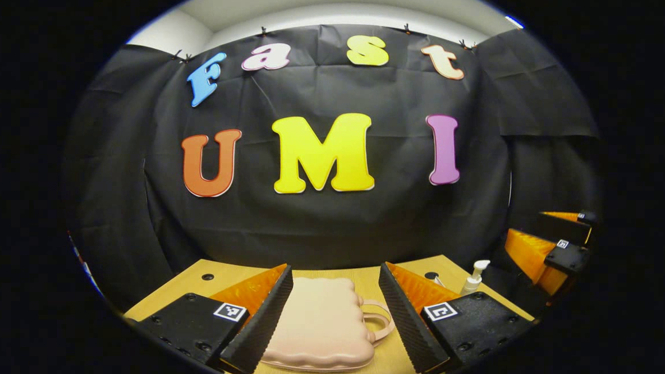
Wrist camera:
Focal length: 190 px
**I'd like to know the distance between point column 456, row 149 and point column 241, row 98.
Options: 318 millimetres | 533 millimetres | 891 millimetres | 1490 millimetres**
891 millimetres

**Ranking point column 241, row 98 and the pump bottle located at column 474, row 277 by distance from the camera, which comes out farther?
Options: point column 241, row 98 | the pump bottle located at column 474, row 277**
point column 241, row 98

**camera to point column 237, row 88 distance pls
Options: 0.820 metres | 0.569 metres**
0.569 metres

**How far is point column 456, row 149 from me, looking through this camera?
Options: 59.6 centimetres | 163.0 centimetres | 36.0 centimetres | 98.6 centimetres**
59.6 centimetres

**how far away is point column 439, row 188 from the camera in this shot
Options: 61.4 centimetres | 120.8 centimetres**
61.4 centimetres

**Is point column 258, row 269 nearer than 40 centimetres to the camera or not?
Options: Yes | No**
No

